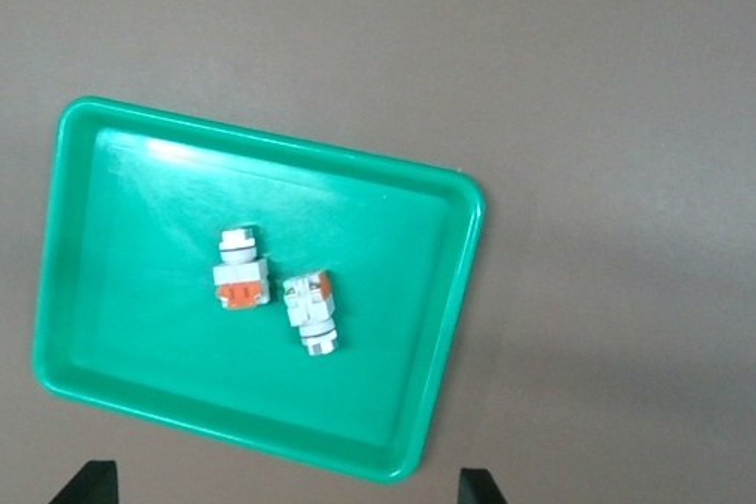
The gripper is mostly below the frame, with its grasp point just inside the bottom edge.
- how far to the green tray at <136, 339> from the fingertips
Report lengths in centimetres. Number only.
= 37.4
